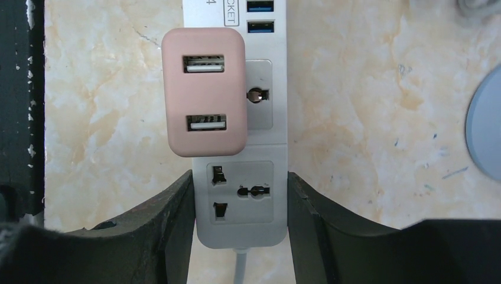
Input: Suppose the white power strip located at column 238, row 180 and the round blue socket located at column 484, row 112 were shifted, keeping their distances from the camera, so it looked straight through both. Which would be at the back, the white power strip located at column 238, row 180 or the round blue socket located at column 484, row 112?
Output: the round blue socket
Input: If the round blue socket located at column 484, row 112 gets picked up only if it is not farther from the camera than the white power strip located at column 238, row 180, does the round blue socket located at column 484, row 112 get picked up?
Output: no
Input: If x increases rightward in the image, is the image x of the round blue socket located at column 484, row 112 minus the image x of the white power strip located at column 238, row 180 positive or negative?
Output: positive
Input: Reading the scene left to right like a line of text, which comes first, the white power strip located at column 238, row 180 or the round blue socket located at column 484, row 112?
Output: the white power strip
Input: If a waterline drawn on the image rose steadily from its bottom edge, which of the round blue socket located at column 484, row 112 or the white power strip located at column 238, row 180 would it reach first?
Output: the white power strip
